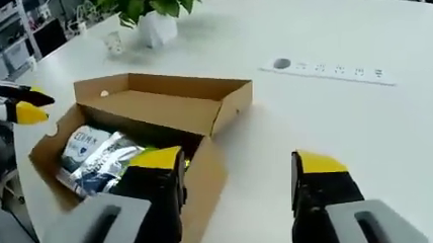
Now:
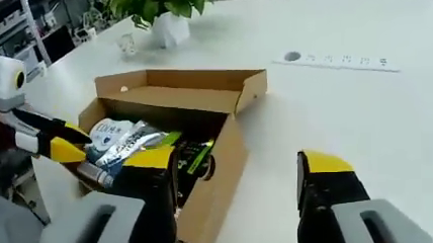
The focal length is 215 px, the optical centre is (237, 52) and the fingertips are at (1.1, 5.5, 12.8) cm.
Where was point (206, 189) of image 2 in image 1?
[188, 209]
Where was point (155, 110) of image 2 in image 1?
[130, 122]
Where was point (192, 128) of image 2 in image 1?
[169, 142]
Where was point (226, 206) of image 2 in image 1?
[203, 227]
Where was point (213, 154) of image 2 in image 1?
[186, 180]
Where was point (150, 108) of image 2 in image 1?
[126, 120]
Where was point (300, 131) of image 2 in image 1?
[286, 148]
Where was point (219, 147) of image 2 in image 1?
[192, 172]
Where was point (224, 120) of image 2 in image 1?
[200, 141]
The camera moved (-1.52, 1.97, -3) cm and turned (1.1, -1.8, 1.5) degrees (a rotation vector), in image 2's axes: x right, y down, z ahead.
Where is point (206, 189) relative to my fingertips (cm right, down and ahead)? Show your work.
In image 1: (188, 209)
Lens distortion: too large to triangulate
Estimated depth ≈ 16.9 cm
Right of the camera ≈ -2.8 cm
Down from the camera ≈ 12.8 cm
Offset = (right, down, depth) - fingertips = (-2.8, 12.8, 16.9) - (1.1, 5.5, 12.8) = (-3.9, 7.3, 4.1) cm
If I closed now, would that point be between the fingertips? no
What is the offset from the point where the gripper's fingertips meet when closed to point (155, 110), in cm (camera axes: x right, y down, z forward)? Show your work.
In image 1: (130, 122)
Lens distortion: too large to triangulate
Estimated depth ≈ 29.3 cm
Right of the camera ≈ -12.1 cm
Down from the camera ≈ 8.6 cm
Offset = (right, down, depth) - fingertips = (-12.1, 8.6, 29.3) - (1.1, 5.5, 12.8) = (-13.2, 3.1, 16.5) cm
If I closed now, would that point be between the fingertips? no
